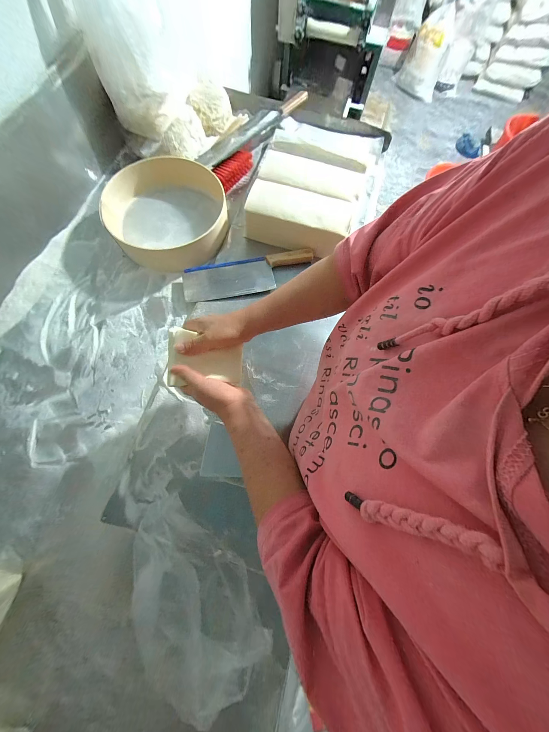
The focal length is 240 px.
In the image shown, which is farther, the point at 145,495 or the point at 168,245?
the point at 168,245

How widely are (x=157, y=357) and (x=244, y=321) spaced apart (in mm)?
280

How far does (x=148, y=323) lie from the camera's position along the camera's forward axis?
55.5 centimetres

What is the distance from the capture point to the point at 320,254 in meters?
0.600

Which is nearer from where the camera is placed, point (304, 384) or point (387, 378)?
point (387, 378)

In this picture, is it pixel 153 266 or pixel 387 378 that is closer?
pixel 387 378

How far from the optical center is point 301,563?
8.88 inches

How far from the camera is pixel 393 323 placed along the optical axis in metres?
0.215

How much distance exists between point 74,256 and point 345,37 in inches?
69.05

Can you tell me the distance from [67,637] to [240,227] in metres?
0.868

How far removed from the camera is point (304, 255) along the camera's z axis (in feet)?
1.894

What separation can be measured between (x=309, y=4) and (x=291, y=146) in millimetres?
1256

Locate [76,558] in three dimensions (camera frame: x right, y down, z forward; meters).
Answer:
(-0.346, 0.338, 0.418)

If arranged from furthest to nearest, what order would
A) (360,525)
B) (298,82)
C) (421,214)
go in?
(298,82) > (421,214) > (360,525)

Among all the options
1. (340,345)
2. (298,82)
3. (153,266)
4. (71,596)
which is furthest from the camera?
(298,82)

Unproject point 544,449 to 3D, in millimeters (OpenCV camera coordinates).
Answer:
(134, 41, 118)

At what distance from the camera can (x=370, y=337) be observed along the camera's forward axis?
0.781 ft

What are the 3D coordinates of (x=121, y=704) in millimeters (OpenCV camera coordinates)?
(-230, 507, 358)

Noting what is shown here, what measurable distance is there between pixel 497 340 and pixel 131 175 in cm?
81.8

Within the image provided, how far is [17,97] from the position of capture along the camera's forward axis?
18.39 inches

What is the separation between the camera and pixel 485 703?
99 mm

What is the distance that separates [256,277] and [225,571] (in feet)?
1.932

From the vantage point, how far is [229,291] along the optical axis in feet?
1.851
